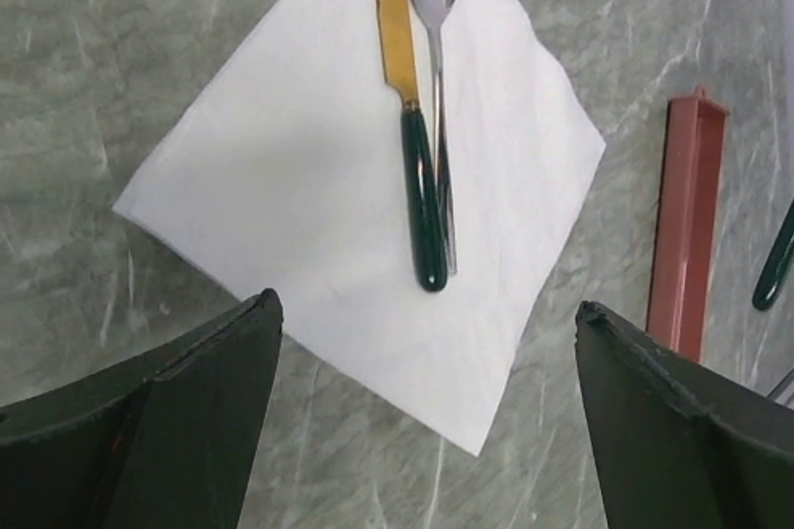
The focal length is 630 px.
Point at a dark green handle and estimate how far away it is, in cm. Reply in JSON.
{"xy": [423, 205], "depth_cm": 28.2}
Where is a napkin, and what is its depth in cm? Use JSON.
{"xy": [272, 185], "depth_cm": 24.1}
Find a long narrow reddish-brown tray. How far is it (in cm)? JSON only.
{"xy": [695, 151], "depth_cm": 44.8}
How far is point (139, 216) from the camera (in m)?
0.21
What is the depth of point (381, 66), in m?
0.27
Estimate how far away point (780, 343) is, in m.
0.61
